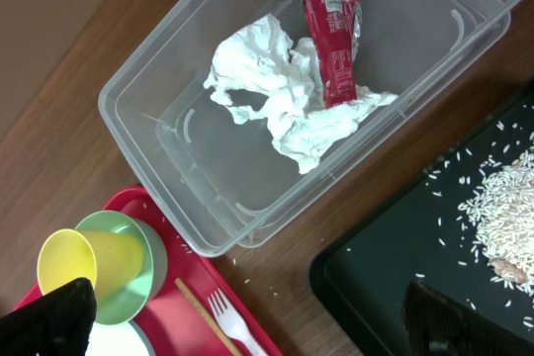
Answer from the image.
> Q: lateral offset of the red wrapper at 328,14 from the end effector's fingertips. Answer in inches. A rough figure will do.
Right 3 inches
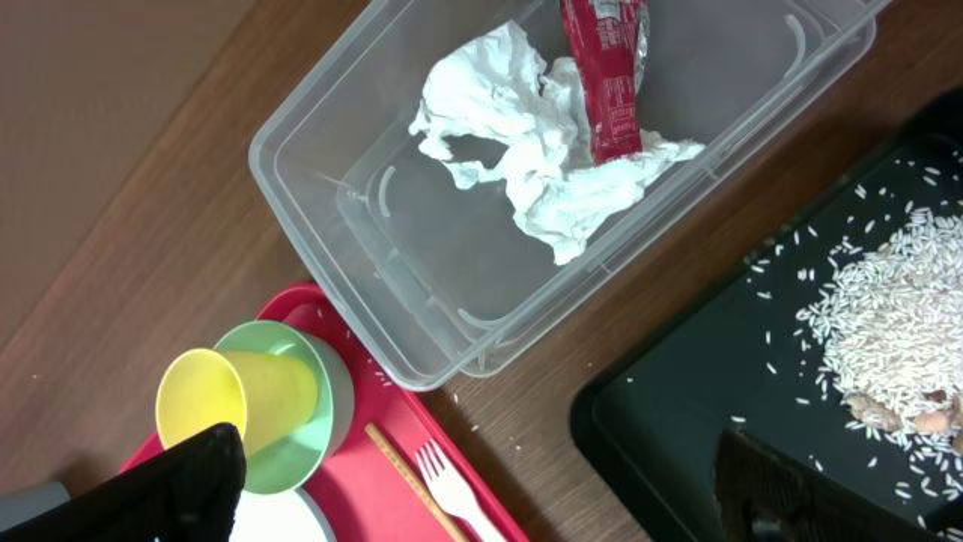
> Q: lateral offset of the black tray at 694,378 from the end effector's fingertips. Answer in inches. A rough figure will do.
Right 5 inches
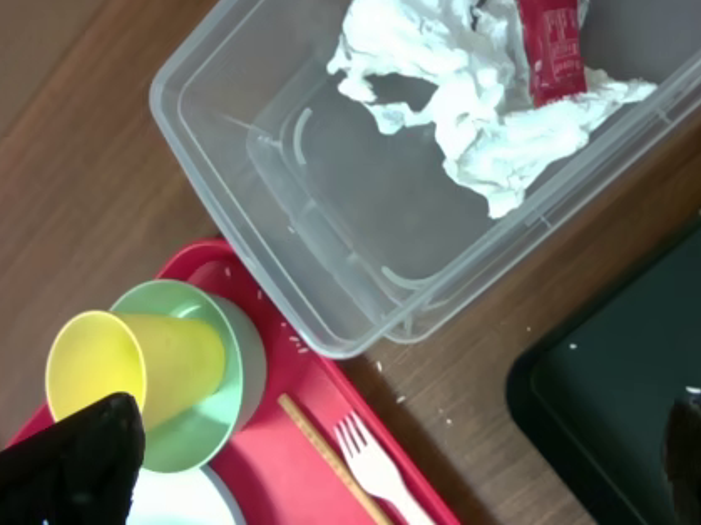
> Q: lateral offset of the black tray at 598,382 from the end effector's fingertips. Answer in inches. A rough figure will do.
Right 4 inches
